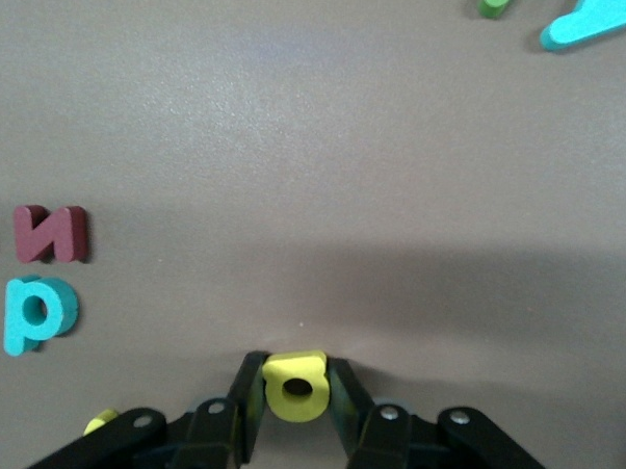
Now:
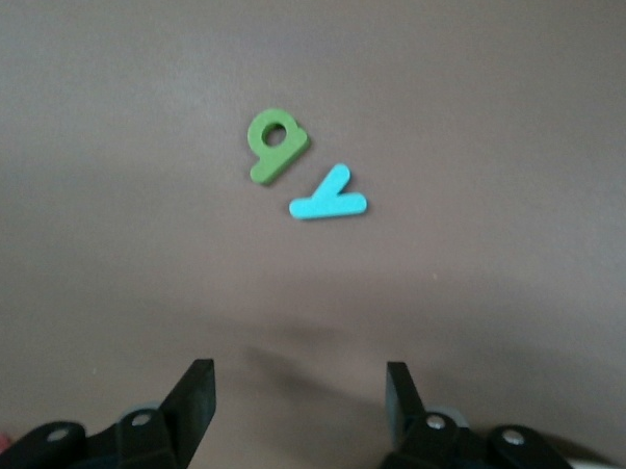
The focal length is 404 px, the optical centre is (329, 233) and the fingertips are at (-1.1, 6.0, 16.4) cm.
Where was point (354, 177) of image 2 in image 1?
out of view
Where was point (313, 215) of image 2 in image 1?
[583, 37]
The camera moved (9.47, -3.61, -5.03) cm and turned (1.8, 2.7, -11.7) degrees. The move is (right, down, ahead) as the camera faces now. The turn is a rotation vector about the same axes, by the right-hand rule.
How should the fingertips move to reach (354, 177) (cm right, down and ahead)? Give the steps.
In image 1: out of view, so can't triangulate
Depth ≈ 19.0 cm
Right of the camera = (x - centre x) × depth / focal length = (354 - 329) × 19.0 / 404 = 1.2 cm
Down from the camera = (y - centre y) × depth / focal length = (177 - 233) × 19.0 / 404 = -2.6 cm
Offset = (right, down, depth) - fingertips = (1.2, -2.6, 19.0) - (-1.1, 6.0, 16.4) = (2.3, -8.6, 2.6) cm
Would the fingertips close on that exact spot? no
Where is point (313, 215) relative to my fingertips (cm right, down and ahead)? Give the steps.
In image 1: (583, 37)
Lens distortion: small
Without the rotation = (583, 37) rotated by (-1.8, -2.7, 11.7) degrees = (586, 109)
Shift in x = 586 - 313 = 273 px
Pixels from centre = 586 - 329 = 257 px
Depth = (focal length × move right - pixels from centre × move ahead) / shift = (404 × 9.47 - 257 × (-5.03)) / 273 = (3825.88 - (-1292.71)) / 273 = 5118.59 / 273 = 18.7 cm
Right of the camera = (x - centre x) × depth / focal length = (313 - 329) × 18.7 / 404 = -0.7 cm
Down from the camera = (y - centre y) × depth / focal length = (215 - 233) × 18.7 / 404 = -0.8 cm
Offset = (right, down, depth) - fingertips = (-0.7, -0.8, 18.7) - (-1.1, 6.0, 16.4) = (0.4, -6.8, 2.3) cm
Would the fingertips close on that exact spot? no
